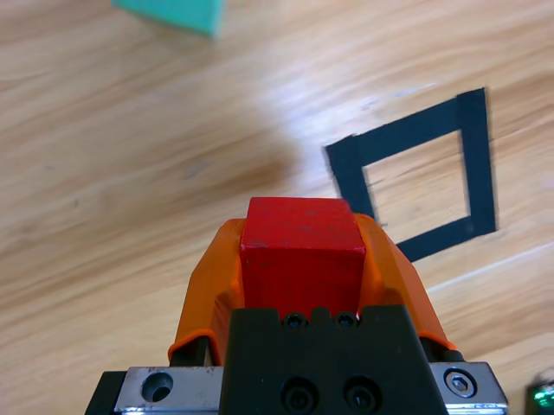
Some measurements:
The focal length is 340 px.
What is the distance between the camera and the tape rectangle? (in cm)
If something is missing from the image, reply "none".

21.7

Say which is nearer to the lens: pixel (147, 60) or pixel (144, 237).

pixel (147, 60)

What's the z-distance of the red cube from the camera? (in cm)
If something is missing from the image, reply "none".

11.4

